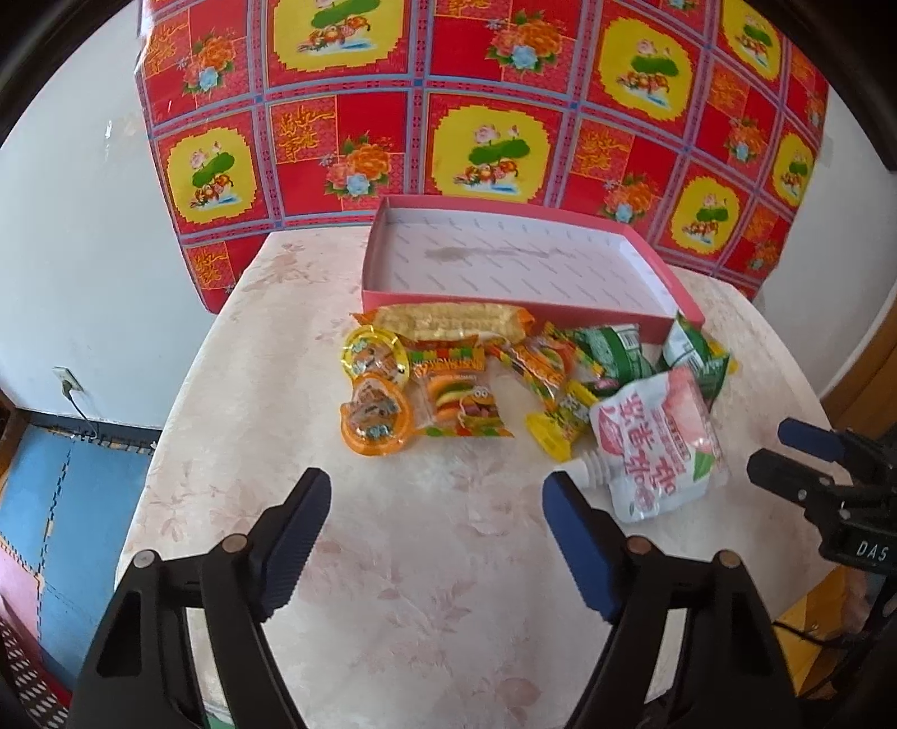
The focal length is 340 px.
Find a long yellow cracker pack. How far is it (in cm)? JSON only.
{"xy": [448, 320], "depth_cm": 18.5}
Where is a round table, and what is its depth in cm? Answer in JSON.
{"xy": [393, 561], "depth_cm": 13.6}
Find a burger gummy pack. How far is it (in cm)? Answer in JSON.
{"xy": [463, 402], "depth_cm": 16.8}
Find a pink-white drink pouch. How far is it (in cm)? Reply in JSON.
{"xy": [657, 442], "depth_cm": 14.7}
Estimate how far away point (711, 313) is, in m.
0.29
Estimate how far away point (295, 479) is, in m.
0.16
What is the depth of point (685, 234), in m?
0.32
